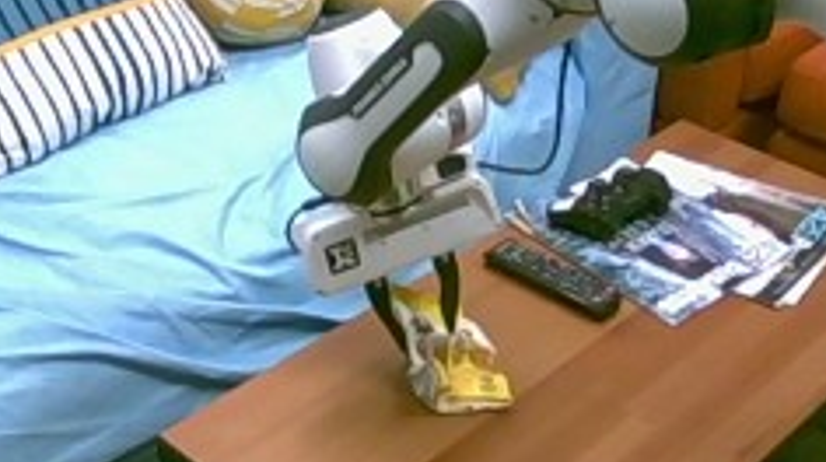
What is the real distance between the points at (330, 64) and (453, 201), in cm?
19.3
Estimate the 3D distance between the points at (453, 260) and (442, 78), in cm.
35.4
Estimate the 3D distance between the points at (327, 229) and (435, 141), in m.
0.18
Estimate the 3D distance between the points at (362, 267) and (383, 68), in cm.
30.3
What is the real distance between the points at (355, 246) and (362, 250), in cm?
0.8
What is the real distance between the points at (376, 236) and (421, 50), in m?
0.32
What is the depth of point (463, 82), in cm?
104.8
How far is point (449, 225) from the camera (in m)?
1.35
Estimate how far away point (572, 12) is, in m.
1.01
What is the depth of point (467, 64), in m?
1.03
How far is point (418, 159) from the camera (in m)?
1.18
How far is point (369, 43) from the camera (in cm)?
122.3
